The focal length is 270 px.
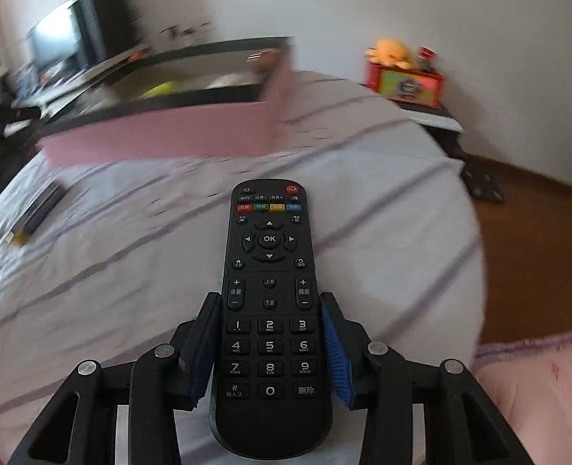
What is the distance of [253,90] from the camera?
166mm

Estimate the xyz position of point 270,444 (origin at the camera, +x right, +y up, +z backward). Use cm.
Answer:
(-0.4, -7.2, -7.0)

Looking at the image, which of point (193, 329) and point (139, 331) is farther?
point (139, 331)

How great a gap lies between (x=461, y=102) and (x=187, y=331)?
1588 millimetres

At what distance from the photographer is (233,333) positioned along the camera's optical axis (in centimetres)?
9.9

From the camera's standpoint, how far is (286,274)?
0.392 ft

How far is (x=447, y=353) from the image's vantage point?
9.9 centimetres

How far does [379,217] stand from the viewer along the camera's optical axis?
0.499 feet

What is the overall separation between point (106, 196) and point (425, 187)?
247 mm

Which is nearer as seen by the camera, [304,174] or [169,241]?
[169,241]

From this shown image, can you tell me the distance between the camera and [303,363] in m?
0.09

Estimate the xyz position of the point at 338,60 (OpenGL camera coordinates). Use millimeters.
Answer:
(261, 814, -1070)

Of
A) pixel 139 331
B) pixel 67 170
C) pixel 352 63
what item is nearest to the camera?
pixel 139 331

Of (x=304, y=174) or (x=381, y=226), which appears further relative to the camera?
(x=304, y=174)

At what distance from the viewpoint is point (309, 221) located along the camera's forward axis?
14.2cm

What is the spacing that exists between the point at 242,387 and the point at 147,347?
0.05m

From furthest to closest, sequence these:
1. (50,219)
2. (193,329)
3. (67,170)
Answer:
(67,170) > (50,219) > (193,329)

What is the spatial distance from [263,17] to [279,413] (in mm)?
1353

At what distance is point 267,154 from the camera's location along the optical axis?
0.658 ft

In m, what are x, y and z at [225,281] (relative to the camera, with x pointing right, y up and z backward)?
(-0.027, -0.022, -0.117)

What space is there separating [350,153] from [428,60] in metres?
1.22

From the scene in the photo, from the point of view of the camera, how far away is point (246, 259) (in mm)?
124

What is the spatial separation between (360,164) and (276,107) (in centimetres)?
9.3
